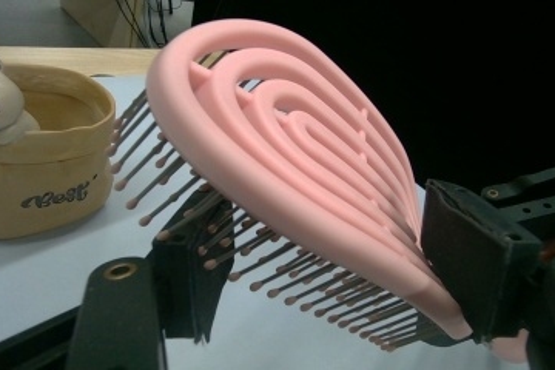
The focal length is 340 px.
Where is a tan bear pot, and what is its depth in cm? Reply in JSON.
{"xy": [39, 178], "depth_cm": 17.4}
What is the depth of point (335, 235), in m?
0.065
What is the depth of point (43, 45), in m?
1.379
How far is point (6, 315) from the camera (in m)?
0.167
